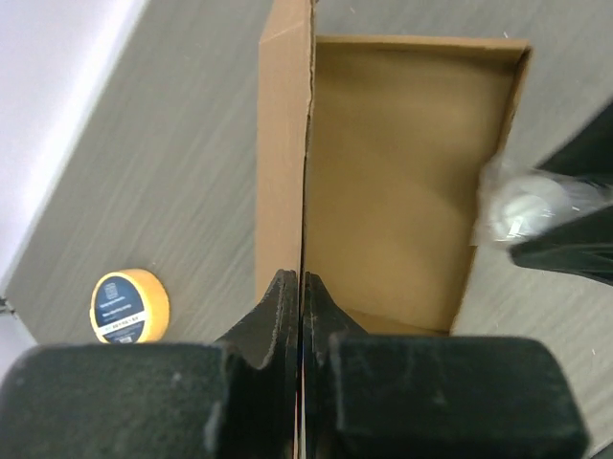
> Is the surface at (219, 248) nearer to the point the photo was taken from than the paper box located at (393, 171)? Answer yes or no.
no
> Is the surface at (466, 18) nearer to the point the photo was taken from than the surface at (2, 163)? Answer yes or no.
yes
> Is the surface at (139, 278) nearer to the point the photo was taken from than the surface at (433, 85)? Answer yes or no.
no
